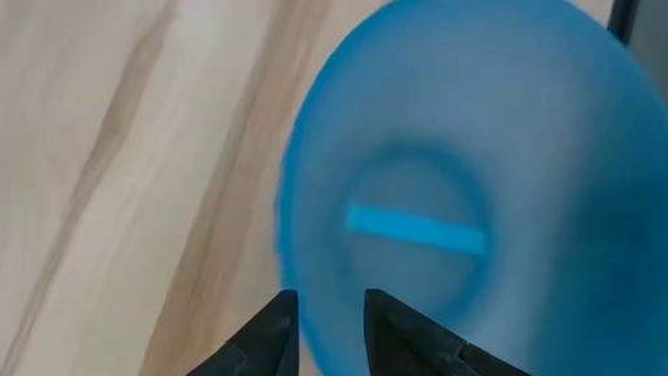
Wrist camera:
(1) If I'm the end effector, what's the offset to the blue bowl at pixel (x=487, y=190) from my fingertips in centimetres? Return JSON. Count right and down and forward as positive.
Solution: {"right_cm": 8, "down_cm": -1, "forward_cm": 9}
